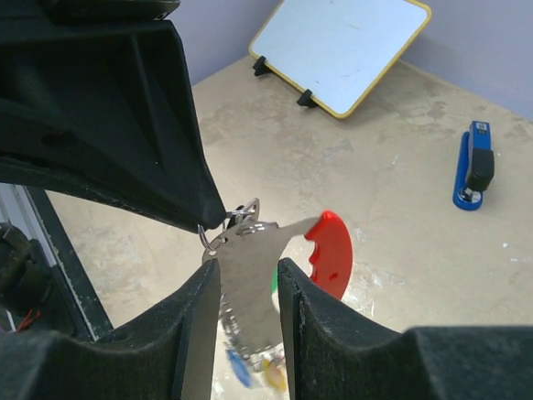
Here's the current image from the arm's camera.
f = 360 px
Would carrying the blue stapler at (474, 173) to the red tag move it farther from the camera or closer to the camera? closer
Can you tell me which way the gripper should slide sideways to line up with the red tag? right
Which horizontal direction in the frame leads the red tag to the blue stapler? right
in the photo, does the red tag have to go down or up to get to the blue stapler? up
